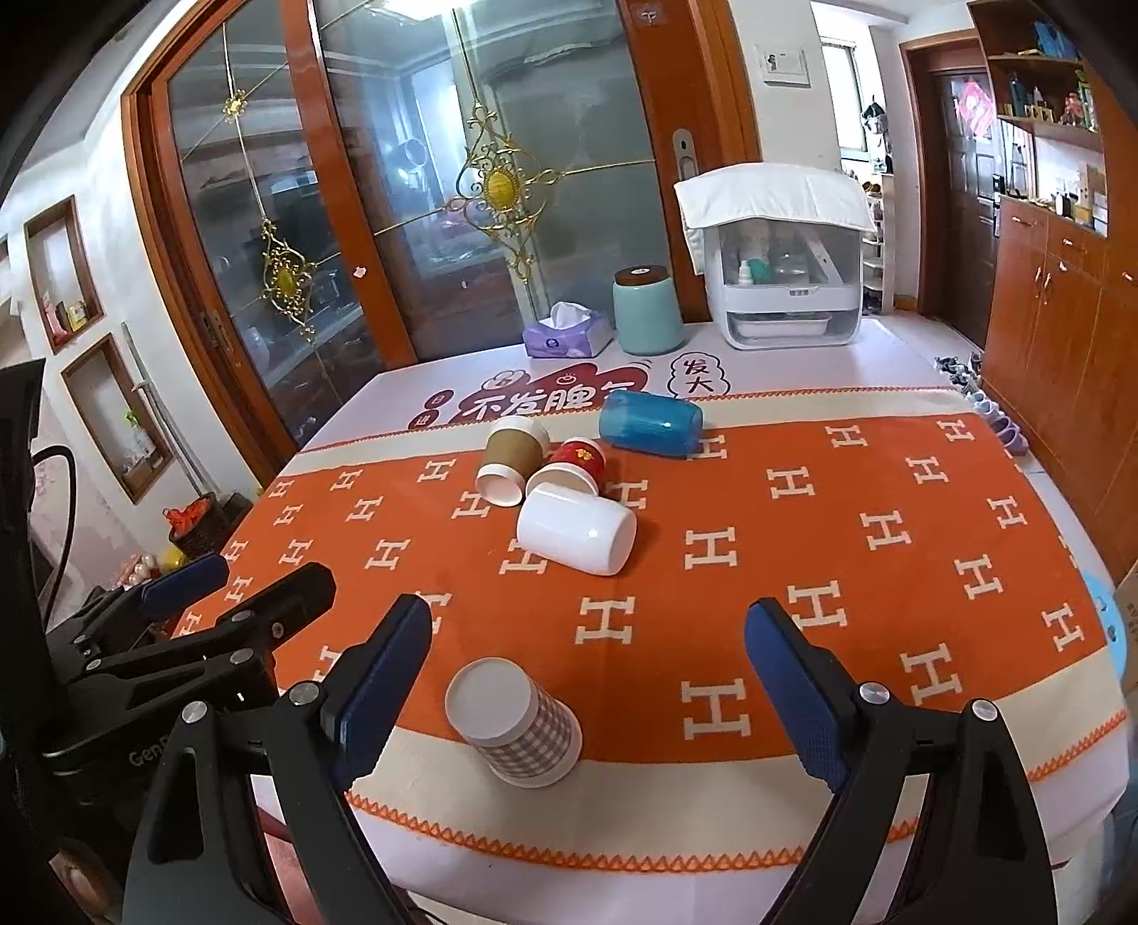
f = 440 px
Measured end to end, the blue cup at (641,422) is approximately 0.11 meters.
Of the orange patterned cloth and the teal canister, the camera is farther from the teal canister.
The camera sees the blue cup at (641,422) at a depth of 0.48 meters.
The blue cup at (641,422) has a width of 0.07 meters.
